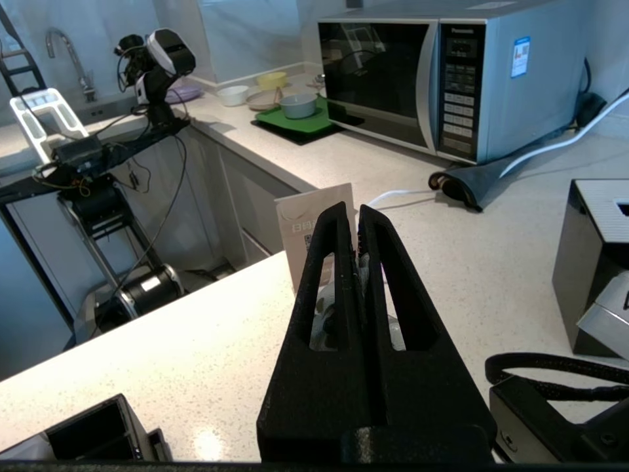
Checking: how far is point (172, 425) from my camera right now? Approx. 46.5 cm
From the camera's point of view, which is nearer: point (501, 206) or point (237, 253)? Point (501, 206)
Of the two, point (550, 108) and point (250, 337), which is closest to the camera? Point (250, 337)
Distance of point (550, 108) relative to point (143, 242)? Approx. 122.1 cm
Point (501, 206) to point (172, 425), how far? Approx. 60.5 cm
